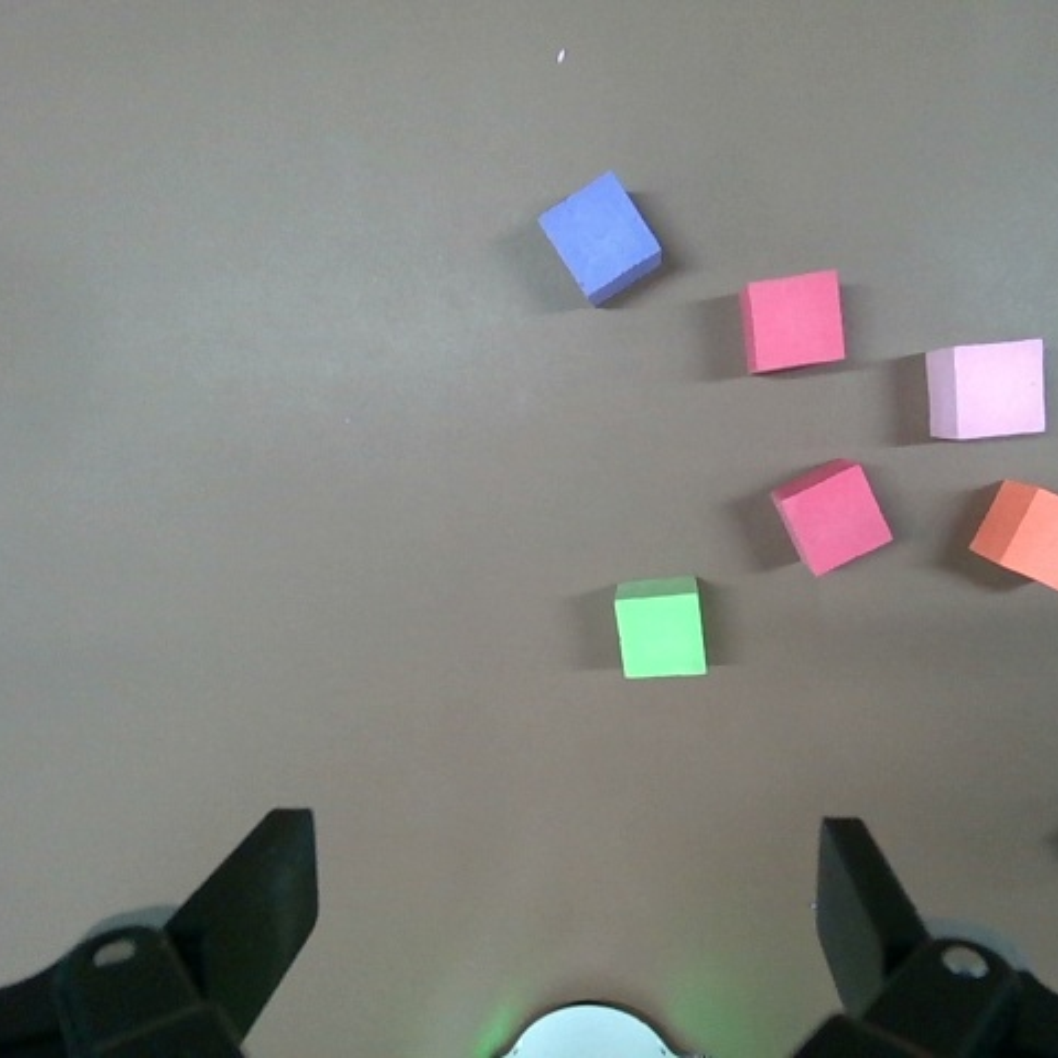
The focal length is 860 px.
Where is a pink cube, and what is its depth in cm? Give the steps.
Location: (984, 386)
Endpoints: (928, 394), (1043, 387)
Size in pixels = √((1043 - 928)² + (394 - 387)²) = 115 px
Actual size ≈ 7.6 cm
Depth = focal length · actual size / size in pixels = 860 · 7.6 / 115 = 56.8 cm
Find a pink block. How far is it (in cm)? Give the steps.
Location: (827, 508)
Endpoints: (812, 473), (853, 558)
Size in pixels = √((853 - 812)² + (558 - 473)²) = 94 px
Actual size ≈ 6.7 cm
Depth = focal length · actual size / size in pixels = 860 · 6.7 / 94 = 61.3 cm
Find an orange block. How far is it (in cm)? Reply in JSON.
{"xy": [1039, 534], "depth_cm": 59.3}
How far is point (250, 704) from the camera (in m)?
0.695
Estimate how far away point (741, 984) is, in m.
0.723
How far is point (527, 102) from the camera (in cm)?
61.3
